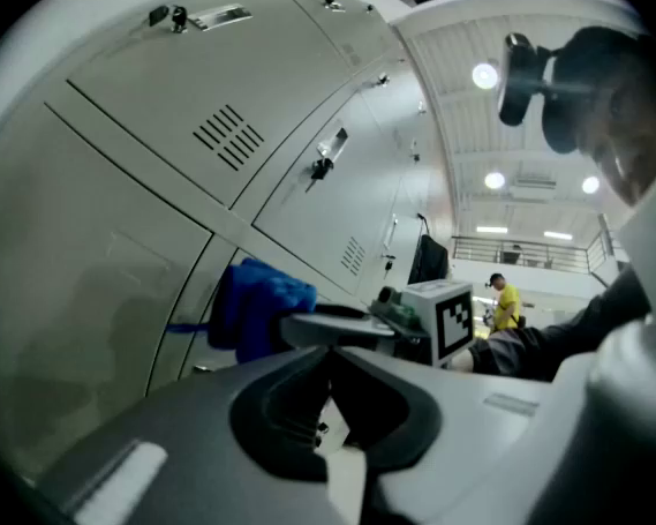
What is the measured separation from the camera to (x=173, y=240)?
0.136m

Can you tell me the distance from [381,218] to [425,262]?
1084 millimetres

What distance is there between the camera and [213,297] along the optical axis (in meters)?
0.169

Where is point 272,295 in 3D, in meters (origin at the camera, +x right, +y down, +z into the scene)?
(-0.041, 0.025, 0.123)

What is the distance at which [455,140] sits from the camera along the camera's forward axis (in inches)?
121.01

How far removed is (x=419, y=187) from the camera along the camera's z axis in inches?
26.46

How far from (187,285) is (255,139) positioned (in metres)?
0.188

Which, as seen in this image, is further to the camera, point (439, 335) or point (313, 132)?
point (313, 132)

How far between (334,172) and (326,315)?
0.811 ft

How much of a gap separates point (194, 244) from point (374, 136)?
447 mm

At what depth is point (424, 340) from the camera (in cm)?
13.0

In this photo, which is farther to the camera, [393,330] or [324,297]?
[324,297]

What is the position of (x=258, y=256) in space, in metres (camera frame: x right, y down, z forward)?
(-0.085, -0.007, 0.205)

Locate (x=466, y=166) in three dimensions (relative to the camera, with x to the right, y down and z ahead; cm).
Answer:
(359.0, -250.6, 350.6)

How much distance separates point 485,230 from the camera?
3.764m

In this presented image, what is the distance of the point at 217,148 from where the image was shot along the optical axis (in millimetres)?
152

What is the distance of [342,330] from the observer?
0.422 feet

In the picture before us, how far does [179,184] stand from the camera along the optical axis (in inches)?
5.21

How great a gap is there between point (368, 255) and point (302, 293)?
28.1 cm

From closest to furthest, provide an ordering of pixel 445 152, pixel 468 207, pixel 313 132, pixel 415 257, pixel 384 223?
pixel 313 132 < pixel 384 223 < pixel 415 257 < pixel 445 152 < pixel 468 207

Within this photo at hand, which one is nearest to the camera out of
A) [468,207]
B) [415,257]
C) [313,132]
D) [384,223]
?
[313,132]

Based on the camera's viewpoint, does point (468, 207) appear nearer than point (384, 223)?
No

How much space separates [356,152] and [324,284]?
0.277m
